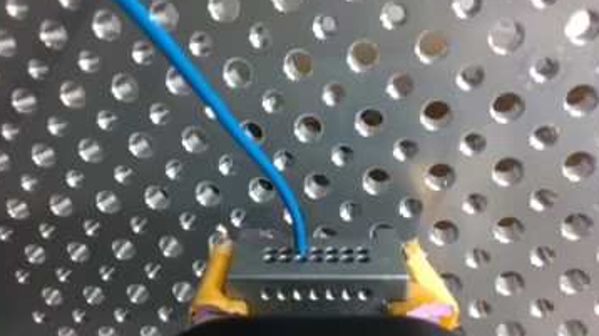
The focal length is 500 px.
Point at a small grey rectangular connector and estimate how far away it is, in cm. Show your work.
Position in the image: (342, 281)
Edges: (228, 272), (407, 274)
Size in the image = √((407 − 228)² + (274 − 272)²) = 179 px
Real size ≈ 4.1 cm
Depth = focal length × real size ÷ size in the image = 500 × 4.1 ÷ 179 = 11.5 cm
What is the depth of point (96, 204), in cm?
19.0
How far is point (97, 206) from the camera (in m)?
0.19
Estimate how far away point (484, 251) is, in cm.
17.0
